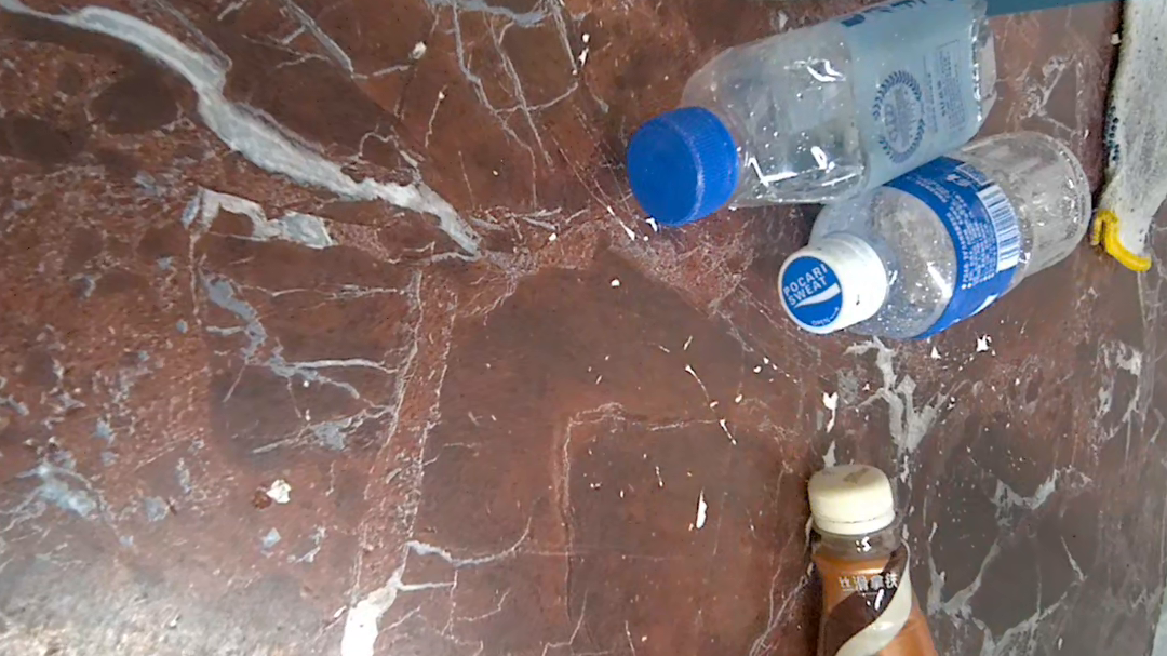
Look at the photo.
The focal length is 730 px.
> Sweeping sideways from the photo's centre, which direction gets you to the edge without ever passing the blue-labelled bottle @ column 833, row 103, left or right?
Left
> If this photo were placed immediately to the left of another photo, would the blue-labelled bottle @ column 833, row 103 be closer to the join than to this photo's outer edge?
Yes
